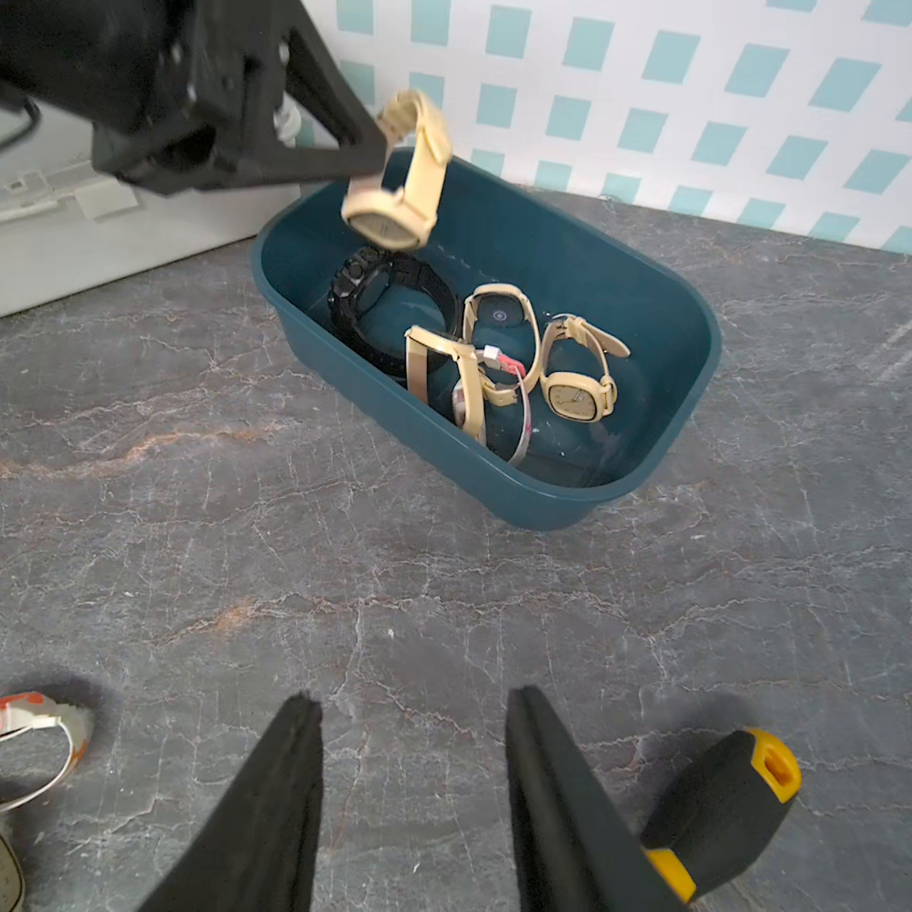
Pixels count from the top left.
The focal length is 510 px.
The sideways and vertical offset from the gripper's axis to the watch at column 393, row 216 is 0.9cm left and 7.1cm up.
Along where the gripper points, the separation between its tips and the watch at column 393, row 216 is 17.0cm.
